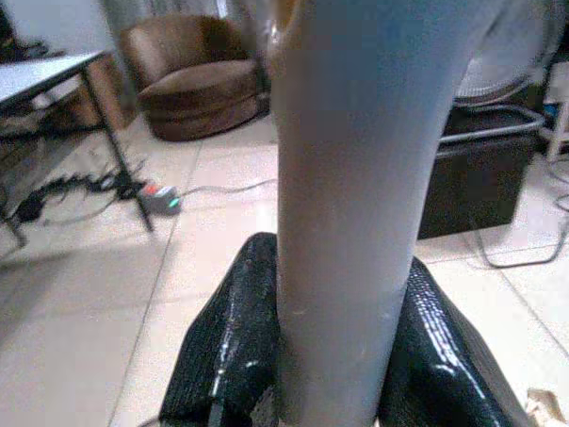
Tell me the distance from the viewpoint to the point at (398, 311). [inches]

Somewhere near 2.4 in.

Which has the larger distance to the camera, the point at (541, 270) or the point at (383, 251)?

Farther: the point at (541, 270)

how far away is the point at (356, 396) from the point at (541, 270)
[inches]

~46.8 in

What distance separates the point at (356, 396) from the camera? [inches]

It's about 2.6 in away.

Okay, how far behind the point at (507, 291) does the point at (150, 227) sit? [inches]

18.2 in, approximately.

